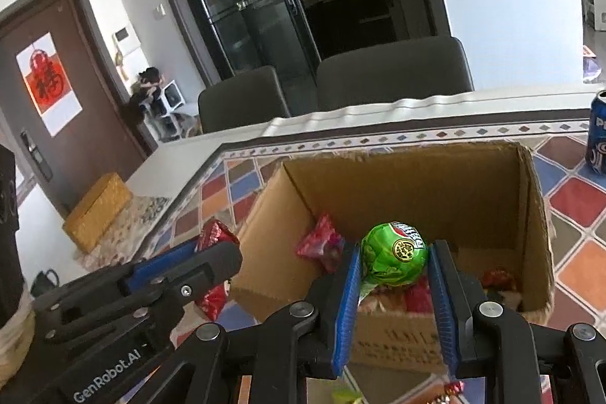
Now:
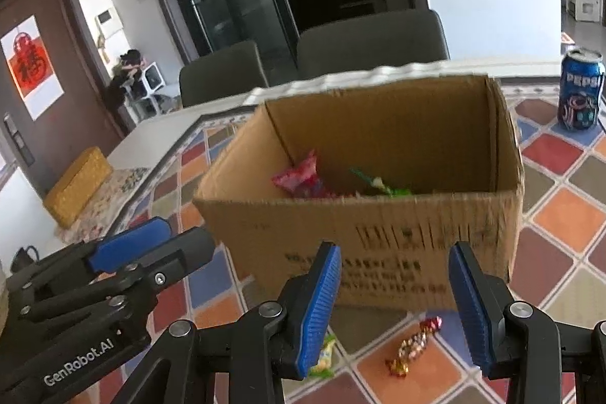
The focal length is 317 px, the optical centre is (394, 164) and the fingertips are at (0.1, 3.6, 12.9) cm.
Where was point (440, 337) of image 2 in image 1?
[463, 398]
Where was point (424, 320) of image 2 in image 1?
[447, 383]
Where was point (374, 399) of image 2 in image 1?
out of view
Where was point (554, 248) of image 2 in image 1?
[577, 306]
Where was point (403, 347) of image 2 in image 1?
out of view
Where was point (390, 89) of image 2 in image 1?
[416, 156]
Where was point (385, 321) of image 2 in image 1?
[410, 380]
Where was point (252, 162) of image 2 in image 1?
[274, 227]
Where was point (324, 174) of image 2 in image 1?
[346, 233]
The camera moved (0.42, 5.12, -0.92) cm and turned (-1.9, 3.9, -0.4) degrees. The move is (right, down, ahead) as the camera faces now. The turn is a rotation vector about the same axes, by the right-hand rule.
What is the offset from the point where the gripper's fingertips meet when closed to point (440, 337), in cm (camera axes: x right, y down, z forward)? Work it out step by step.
Same point in image 1: (463, 398)
Lens distortion: too large to triangulate
Estimated depth ~ 23.9 cm
Right of the camera ~ 4.0 cm
Down from the camera ~ 14.7 cm
From the fingertips = (right, down, depth) - fingertips = (4.0, 14.7, 23.9) - (0.1, 3.6, 12.9) = (3.9, 11.1, 11.0) cm
Would the fingertips close on that exact spot? no
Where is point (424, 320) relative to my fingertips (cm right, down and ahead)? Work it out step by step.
Same point in image 1: (447, 383)
Lens distortion: too large to triangulate
Estimated depth ~ 25.5 cm
Right of the camera ~ 2.7 cm
Down from the camera ~ 13.7 cm
From the fingertips = (right, down, depth) - fingertips = (2.7, 13.7, 25.5) - (0.1, 3.6, 12.9) = (2.6, 10.1, 12.6) cm
Would the fingertips close on that exact spot? no
